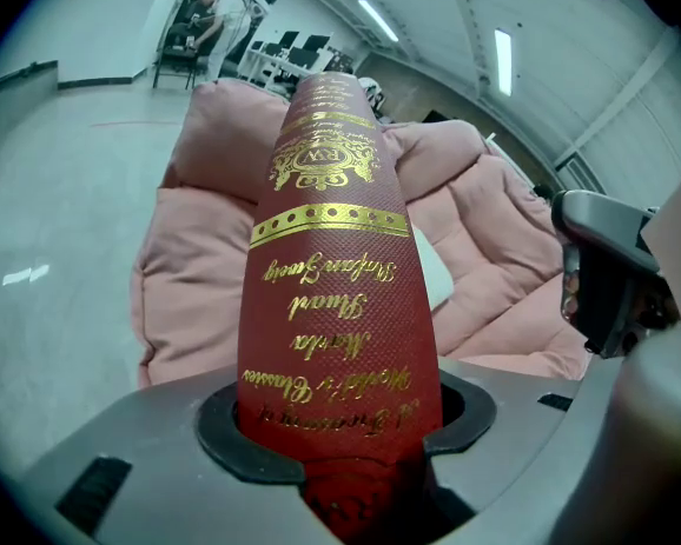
whats closer to the camera pixel (231, 147) or pixel (461, 296)
pixel (231, 147)
Depth estimate for pixel (396, 143), please. Give it in centimeters.
32.6
Tell me: pixel (415, 203) or pixel (462, 308), which is nearer the camera?
pixel (462, 308)
